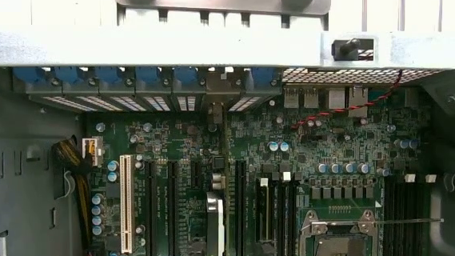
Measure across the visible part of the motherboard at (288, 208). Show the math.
Actual size ≈ 31.5 cm
Opposite edges: (92, 230), (426, 193)
Size in pixels = sqrt((426 - 92)^2 + (230 - 193)^2) = 336 px
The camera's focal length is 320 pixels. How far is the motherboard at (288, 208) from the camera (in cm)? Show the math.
Depth = focal length * actual size / size in pixels = 320 * 31.5 / 336 = 30.0 cm
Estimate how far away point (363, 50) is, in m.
0.142
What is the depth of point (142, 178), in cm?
28.5
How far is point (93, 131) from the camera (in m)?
0.282
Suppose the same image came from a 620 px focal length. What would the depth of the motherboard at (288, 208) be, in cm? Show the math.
Depth = focal length * actual size / size in pixels = 620 * 31.5 / 336 = 58.1 cm
